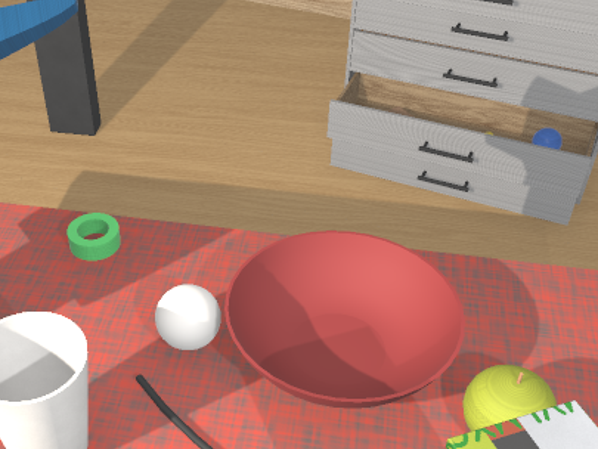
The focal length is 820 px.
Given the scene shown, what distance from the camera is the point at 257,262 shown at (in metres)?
0.73

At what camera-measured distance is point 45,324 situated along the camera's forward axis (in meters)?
0.59

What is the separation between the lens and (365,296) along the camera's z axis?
2.471 feet

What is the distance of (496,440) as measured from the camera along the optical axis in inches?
16.02

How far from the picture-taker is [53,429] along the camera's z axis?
557 mm

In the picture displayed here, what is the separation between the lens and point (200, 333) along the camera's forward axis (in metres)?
0.68

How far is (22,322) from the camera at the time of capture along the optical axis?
1.926 ft

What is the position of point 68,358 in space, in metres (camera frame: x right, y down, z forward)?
(-0.174, 0.101, 0.602)

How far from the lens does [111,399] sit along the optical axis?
66.1 cm

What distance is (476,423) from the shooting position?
62.5 cm
